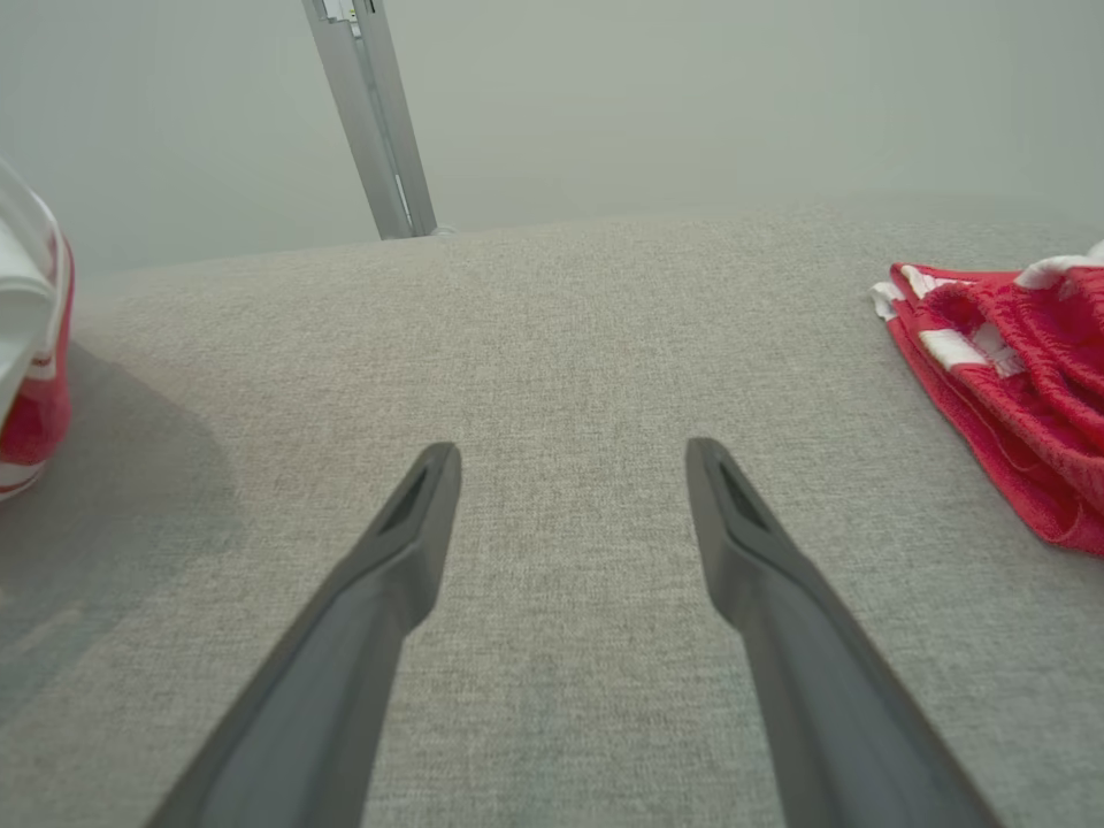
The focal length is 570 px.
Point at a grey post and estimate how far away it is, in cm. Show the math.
Position in the image: (369, 116)
Endpoints: (341, 123), (407, 107)
Span in the image = sqrt((407 - 341)**2 + (123 - 107)**2) = 68 px
Physical span ~ 7.6 cm
Distance from the camera = focal length * physical span / span in the image = 570 * 7.6 / 68 = 63.7 cm
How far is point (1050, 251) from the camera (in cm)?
28.9
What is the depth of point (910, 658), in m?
0.138
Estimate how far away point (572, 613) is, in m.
0.154
